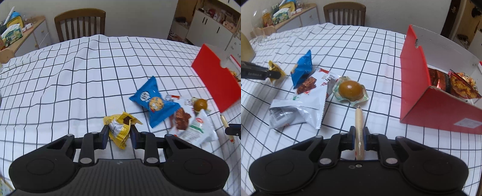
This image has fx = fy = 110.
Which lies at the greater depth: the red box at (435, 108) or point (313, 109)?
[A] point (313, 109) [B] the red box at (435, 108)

A

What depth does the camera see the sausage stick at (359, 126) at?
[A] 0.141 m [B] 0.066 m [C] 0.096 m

A

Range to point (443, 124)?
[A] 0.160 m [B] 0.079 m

A

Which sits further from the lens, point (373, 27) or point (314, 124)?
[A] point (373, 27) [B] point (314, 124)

A

